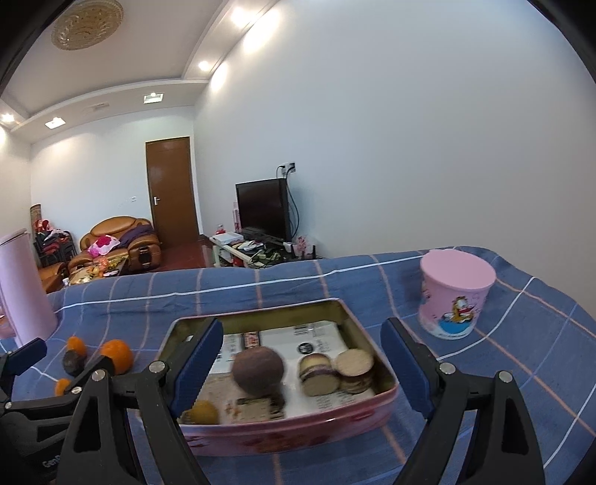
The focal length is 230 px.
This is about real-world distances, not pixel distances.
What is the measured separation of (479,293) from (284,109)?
1.785m

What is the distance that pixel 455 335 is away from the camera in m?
0.224

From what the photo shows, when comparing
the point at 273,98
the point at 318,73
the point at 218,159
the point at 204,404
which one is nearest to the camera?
the point at 204,404

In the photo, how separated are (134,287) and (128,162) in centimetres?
427.7

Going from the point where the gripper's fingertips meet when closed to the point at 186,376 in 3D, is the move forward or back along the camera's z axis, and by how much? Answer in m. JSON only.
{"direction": "back", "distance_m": 0.062}

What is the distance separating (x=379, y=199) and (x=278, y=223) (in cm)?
79.6

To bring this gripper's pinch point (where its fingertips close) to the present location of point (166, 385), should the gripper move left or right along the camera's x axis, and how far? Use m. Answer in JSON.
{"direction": "left", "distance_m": 0.048}

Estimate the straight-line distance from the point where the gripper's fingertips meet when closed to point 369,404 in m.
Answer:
0.079

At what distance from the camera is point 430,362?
0.229 feet

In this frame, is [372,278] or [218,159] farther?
[218,159]

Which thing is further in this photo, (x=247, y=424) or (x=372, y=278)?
(x=372, y=278)

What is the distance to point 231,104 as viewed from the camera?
217.3cm

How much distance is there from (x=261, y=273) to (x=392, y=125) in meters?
1.007

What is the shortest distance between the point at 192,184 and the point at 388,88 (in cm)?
399.1

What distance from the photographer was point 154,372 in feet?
0.203

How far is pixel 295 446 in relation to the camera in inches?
5.09

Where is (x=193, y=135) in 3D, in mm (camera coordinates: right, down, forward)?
(-2099, -2358, 3662)

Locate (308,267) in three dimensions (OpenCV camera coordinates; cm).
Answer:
(1.2, 1.6, 33.8)

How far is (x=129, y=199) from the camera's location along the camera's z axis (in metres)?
3.159

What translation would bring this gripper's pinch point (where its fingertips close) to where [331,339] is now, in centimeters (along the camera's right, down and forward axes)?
(3.6, 6.3, 13.2)

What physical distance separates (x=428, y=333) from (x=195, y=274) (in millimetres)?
345

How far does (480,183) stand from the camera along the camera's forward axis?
2.167 ft

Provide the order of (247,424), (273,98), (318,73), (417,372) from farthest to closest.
(273,98)
(318,73)
(247,424)
(417,372)

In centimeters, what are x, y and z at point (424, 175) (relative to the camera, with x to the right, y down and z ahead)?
(54.9, -36.1, 86.4)

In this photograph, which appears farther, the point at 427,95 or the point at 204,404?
the point at 427,95

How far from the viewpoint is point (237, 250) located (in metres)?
1.837

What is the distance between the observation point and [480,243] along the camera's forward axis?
0.723 m
